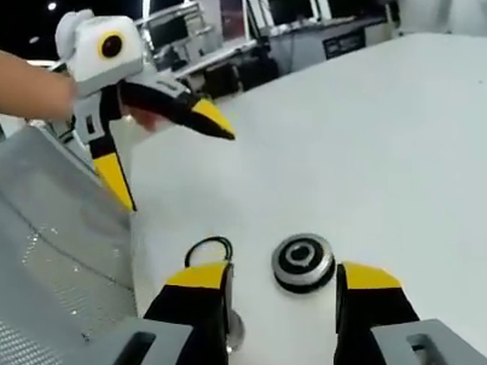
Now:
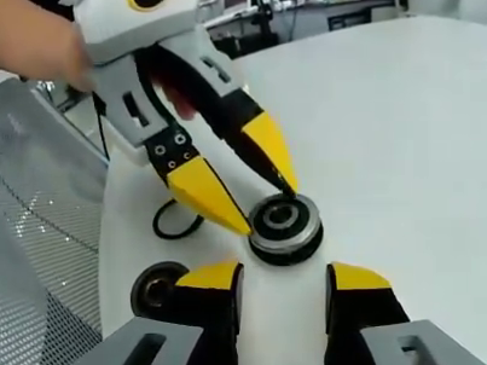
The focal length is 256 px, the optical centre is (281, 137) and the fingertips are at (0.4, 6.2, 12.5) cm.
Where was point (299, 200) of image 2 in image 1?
[314, 239]
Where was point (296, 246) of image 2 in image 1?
[315, 278]
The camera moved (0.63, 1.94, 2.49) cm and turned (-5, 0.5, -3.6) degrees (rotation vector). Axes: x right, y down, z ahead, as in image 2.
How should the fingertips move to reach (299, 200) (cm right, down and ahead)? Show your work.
Match in image 1: (314, 239)
Lens distortion: too large to triangulate
Depth ≈ 14.5 cm
Right of the camera = (x − centre x) × depth ÷ focal length = (299 − 281) × 14.5 ÷ 256 = 1.0 cm
Down from the camera = (y − centre y) × depth ÷ focal length = (200 − 137) × 14.5 ÷ 256 = 3.6 cm
Offset = (right, down, depth) − fingertips = (1.0, 3.6, 14.5) − (0.4, 6.2, 12.5) = (0.6, -2.6, 2.0) cm
Is that point where the fingertips would close? no
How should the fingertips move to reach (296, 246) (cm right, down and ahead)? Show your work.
Match in image 1: (315, 278)
Lens distortion: too large to triangulate
Depth ≈ 12.2 cm
Right of the camera ≈ 0.8 cm
Down from the camera ≈ 5.6 cm
Offset = (right, down, depth) − fingertips = (0.8, 5.6, 12.2) − (0.4, 6.2, 12.5) = (0.4, -0.6, -0.3) cm
Is that point where the fingertips would close? yes
